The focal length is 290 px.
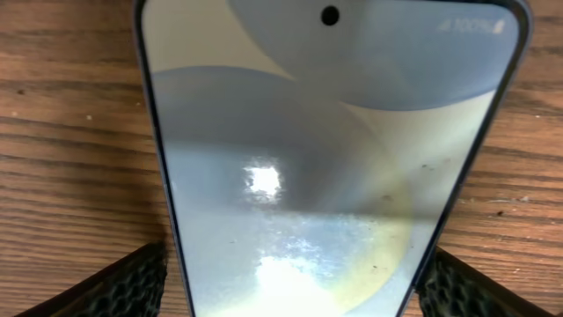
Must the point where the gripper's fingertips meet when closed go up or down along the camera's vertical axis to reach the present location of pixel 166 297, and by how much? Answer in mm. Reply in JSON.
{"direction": "down", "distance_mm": 21}

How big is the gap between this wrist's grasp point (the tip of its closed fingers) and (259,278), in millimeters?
8

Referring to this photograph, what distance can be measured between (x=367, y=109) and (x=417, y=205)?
1.28 inches

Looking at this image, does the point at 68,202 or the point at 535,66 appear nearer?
the point at 535,66

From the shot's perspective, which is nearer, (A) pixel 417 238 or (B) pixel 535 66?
(B) pixel 535 66

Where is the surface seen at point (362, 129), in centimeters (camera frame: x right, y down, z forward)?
(1.9, -0.7, 6.6)

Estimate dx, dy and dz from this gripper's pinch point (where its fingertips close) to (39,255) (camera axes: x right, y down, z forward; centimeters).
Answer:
(-8.6, 0.1, 0.6)

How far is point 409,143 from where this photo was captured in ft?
0.223

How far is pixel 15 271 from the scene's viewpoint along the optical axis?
0.106 metres

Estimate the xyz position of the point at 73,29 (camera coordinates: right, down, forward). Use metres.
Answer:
(-0.046, -0.029, 0.063)

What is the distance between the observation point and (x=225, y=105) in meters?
0.065

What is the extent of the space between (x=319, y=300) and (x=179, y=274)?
0.170ft

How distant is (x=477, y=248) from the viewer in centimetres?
9.4

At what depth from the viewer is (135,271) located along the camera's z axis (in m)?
0.077

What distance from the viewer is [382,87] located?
61 mm

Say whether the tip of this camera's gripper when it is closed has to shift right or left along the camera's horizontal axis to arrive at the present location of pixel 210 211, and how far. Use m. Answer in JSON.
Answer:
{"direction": "left", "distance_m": 0.019}

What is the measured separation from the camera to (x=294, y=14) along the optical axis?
56mm

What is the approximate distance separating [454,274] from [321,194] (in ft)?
0.137

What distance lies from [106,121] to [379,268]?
89mm

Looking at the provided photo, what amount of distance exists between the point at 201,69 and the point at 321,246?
5.8 centimetres

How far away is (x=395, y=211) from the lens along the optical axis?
7.8 cm

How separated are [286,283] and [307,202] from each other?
0.110 feet

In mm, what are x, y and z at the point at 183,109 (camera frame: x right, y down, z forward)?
(-23, -12, 66)

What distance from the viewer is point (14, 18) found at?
0.203ft
